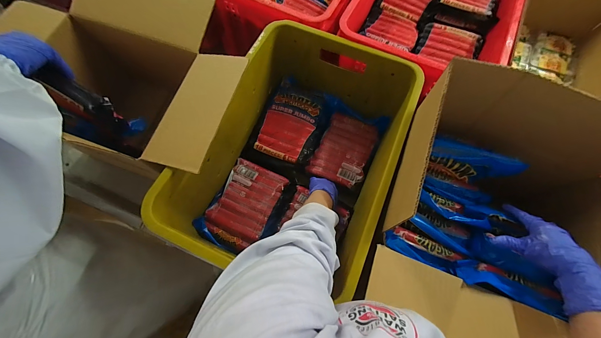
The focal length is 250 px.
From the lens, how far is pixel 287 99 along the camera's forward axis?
2.246 ft

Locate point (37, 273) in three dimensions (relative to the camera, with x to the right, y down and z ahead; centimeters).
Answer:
(-49.8, 19.8, 47.9)

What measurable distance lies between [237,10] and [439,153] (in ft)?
2.018

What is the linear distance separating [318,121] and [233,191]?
28.5cm

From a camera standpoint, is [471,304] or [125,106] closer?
[471,304]

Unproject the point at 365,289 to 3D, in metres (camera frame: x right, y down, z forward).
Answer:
(0.093, 0.174, 0.366)

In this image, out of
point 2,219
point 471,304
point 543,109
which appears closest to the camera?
point 2,219

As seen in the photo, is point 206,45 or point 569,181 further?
point 206,45

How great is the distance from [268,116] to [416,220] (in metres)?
0.428

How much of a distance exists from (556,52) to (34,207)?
120.5 centimetres

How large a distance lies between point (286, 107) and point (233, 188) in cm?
25.0

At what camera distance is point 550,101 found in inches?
15.35

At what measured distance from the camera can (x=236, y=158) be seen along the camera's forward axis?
649 millimetres

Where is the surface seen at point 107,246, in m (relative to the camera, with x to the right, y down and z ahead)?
(-0.485, 0.194, 0.638)

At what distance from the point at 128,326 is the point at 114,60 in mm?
725

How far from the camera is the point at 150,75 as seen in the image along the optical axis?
2.443ft

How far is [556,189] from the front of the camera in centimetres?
50.2

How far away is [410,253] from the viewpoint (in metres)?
0.414

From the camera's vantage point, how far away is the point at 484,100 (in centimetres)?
43.5

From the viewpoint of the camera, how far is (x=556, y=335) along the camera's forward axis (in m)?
0.348

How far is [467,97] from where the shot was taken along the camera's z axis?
44.1 centimetres

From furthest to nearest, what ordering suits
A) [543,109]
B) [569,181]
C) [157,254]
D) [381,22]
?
[157,254], [381,22], [569,181], [543,109]
